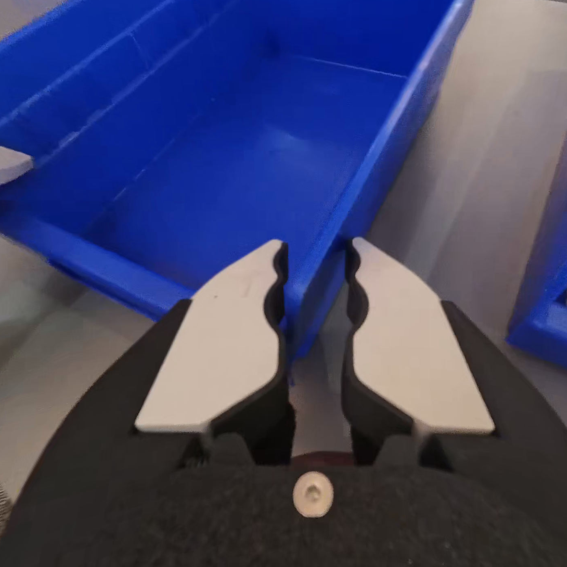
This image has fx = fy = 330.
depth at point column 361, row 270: 10.4 cm.
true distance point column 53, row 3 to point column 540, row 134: 65.9 cm.
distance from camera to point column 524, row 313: 13.3 cm.
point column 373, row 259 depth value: 10.8 cm.
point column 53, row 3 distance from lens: 49.3 cm.
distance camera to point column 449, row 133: 24.1 cm.
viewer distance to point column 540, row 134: 22.5 cm.
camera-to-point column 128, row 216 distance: 25.2 cm.
